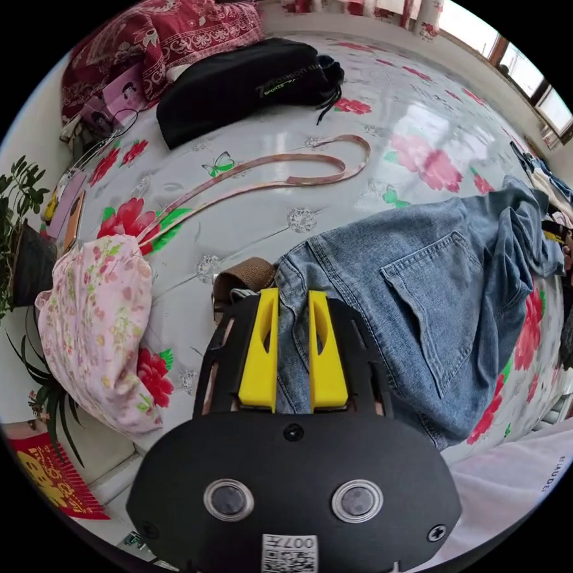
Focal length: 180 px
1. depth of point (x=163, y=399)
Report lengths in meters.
Its depth is about 0.271 meters.
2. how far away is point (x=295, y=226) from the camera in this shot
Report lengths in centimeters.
It's 30.3 centimeters away.
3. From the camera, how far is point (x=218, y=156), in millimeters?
It's about 345 millimeters away.
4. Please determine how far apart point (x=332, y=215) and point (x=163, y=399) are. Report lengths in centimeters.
47.2 centimeters
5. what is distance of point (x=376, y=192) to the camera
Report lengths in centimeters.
Approximately 30.4 centimeters.
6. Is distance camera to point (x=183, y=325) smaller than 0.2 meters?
No
